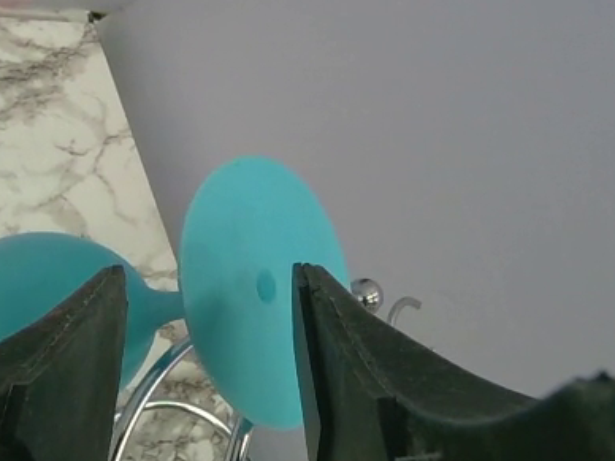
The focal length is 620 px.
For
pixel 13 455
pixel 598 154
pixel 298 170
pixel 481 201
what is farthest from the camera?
pixel 298 170

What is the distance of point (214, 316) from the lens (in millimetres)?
150

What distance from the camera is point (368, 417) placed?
0.235ft

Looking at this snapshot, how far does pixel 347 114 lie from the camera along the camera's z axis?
0.462 metres

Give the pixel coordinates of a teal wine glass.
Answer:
(257, 289)

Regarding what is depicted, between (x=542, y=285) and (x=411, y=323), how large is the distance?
9.6 centimetres

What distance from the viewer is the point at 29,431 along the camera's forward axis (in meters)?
0.075

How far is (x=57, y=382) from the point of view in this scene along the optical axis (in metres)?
0.087

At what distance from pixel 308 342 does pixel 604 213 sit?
32.7 cm

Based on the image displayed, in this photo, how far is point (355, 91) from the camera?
455 millimetres

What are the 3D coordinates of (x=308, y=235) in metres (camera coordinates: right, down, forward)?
(0.000, 0.001, 0.193)

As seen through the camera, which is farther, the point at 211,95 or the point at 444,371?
the point at 211,95

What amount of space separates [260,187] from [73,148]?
0.329 metres

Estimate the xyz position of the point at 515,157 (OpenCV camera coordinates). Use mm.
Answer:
(133, -48, 415)

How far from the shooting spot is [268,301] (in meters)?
0.172

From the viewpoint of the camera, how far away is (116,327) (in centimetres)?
12.9

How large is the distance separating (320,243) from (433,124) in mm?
261

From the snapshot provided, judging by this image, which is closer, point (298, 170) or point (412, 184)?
point (412, 184)
